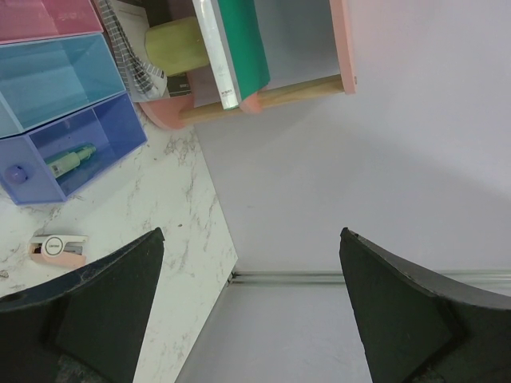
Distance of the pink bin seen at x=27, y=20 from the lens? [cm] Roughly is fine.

37 cm

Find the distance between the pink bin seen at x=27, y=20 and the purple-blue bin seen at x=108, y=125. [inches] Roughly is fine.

6 in

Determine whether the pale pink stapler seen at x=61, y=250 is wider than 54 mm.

no

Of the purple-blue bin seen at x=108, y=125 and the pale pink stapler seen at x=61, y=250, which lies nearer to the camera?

the pale pink stapler

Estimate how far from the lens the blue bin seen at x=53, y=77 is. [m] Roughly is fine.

0.40 m

